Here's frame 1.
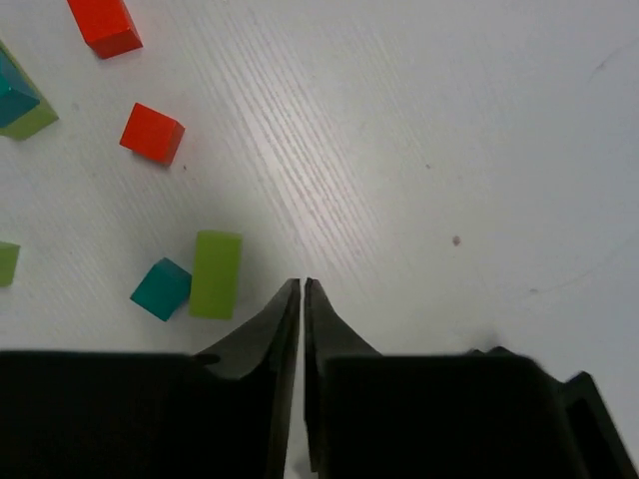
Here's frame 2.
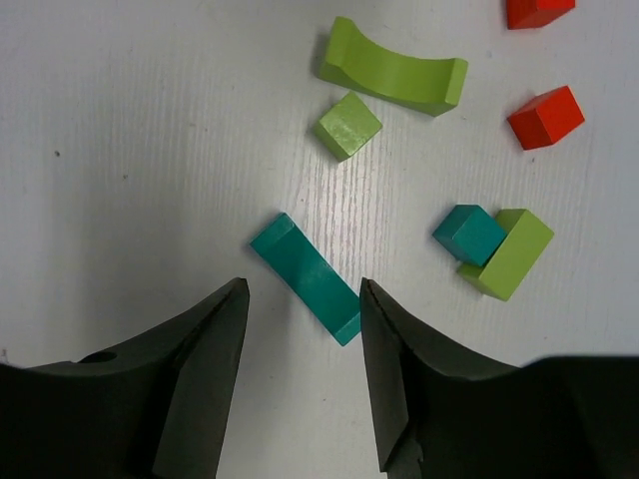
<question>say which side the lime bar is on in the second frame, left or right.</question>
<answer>right</answer>
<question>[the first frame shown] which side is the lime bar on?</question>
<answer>left</answer>
